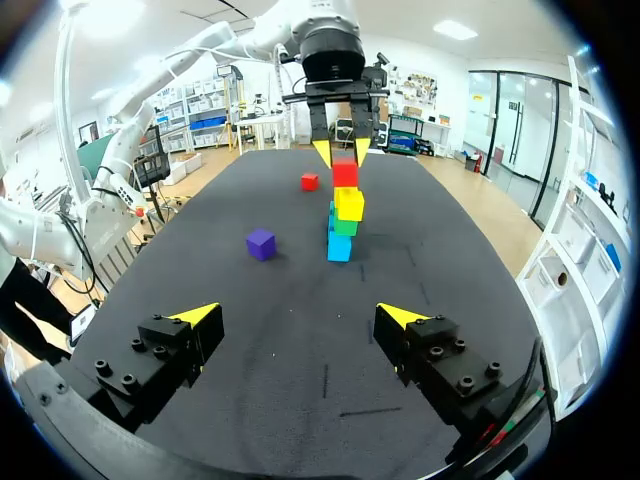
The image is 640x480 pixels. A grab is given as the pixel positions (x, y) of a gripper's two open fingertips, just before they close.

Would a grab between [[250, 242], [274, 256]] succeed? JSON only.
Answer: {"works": true}

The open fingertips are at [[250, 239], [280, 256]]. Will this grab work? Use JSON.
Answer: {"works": true}

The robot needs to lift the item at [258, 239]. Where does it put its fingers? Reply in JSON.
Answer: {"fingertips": [[238, 261], [285, 239]]}

